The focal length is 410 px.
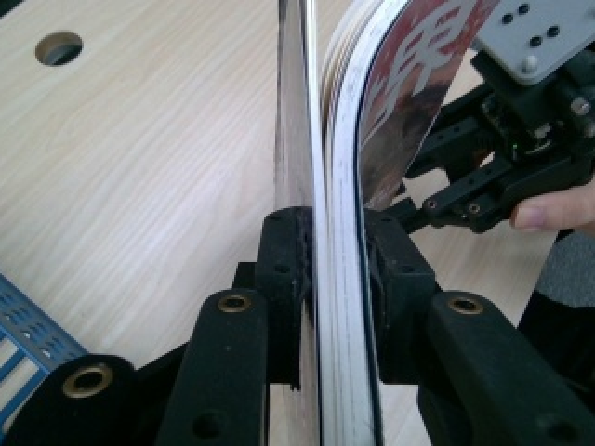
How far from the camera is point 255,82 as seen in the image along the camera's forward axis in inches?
16.16

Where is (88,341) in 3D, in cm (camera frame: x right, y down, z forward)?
(-16.2, 9.2, 31.0)

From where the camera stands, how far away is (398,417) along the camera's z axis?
296 mm

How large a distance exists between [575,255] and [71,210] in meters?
1.17

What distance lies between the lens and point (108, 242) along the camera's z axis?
0.34 meters

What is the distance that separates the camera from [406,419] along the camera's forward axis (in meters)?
0.29

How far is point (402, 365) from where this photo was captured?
0.265 ft

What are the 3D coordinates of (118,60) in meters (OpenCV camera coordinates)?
(-0.187, -0.170, 0.417)

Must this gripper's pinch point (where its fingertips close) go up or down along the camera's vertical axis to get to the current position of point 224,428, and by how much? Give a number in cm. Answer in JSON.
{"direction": "down", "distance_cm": 1.7}

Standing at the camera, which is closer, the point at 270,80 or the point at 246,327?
the point at 246,327

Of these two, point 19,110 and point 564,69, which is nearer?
point 564,69

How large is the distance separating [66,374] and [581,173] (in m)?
0.23

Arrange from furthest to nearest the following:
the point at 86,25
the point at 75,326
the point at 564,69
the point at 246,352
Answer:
the point at 86,25, the point at 75,326, the point at 564,69, the point at 246,352

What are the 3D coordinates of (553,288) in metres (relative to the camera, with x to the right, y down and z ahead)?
(0.649, 0.168, 1.024)

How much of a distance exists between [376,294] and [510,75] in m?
0.15

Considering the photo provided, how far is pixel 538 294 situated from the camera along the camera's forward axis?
1.387 ft

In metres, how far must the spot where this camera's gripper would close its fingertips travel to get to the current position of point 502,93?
0.14

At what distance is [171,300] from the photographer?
324 mm

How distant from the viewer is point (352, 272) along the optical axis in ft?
0.24

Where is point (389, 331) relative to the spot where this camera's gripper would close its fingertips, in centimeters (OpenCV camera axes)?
(1.0, 1.4, -3.4)

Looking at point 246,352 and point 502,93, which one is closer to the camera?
point 246,352

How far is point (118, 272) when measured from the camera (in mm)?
331

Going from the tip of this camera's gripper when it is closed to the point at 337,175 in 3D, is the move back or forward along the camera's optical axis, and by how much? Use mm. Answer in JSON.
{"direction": "back", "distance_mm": 32}

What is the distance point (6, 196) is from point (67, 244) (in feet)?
0.26

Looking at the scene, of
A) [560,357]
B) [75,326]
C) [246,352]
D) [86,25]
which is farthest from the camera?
[86,25]

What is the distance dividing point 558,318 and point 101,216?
0.44 metres

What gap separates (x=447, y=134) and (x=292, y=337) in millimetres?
199
